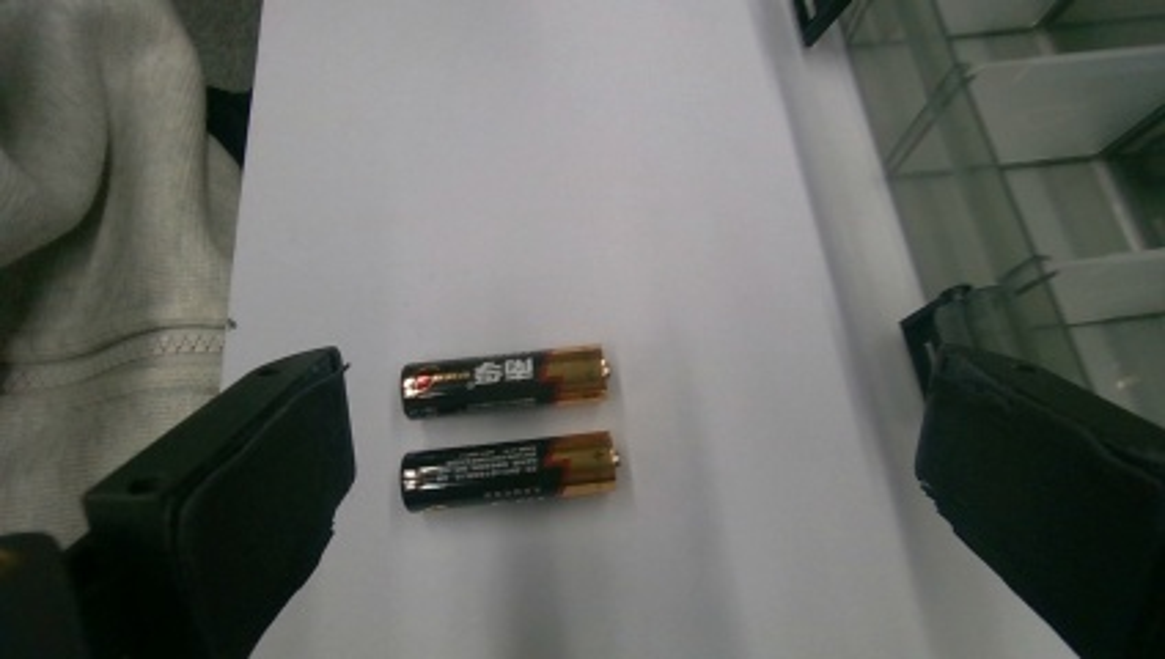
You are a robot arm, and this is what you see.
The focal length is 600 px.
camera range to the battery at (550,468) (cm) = 13.5
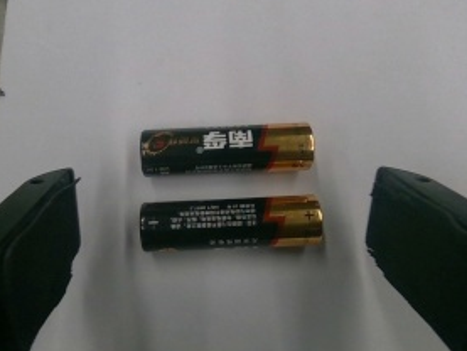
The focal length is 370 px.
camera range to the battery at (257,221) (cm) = 9.7
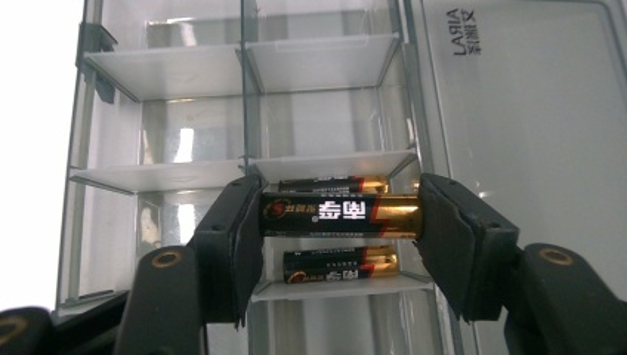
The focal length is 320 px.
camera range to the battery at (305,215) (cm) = 8.2
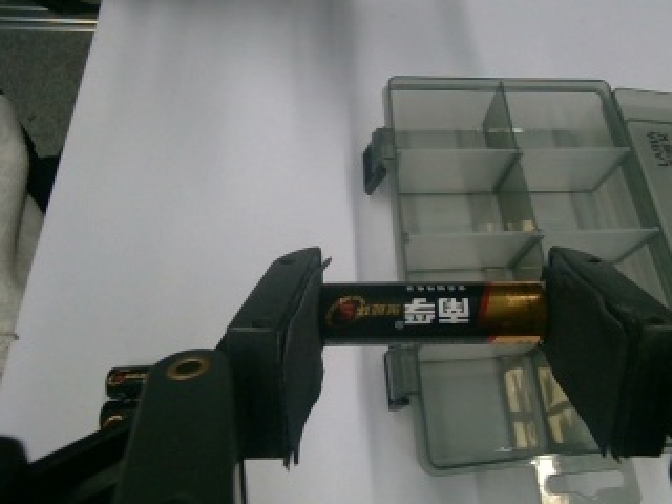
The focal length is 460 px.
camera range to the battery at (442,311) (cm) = 8.5
